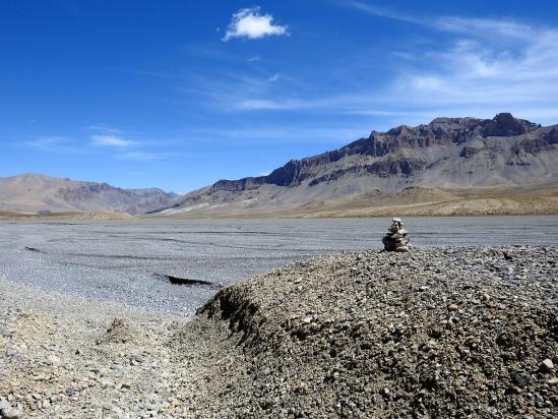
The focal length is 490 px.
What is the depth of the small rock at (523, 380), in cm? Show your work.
Endpoints: (513, 379), (531, 379)
Real size ≈ 24.6 cm
Size in pixels = 531 - 513 = 18 px
Distance from the camera = focal length * real size / size in pixels = 490 * 24.6 / 18 = 669.7 cm
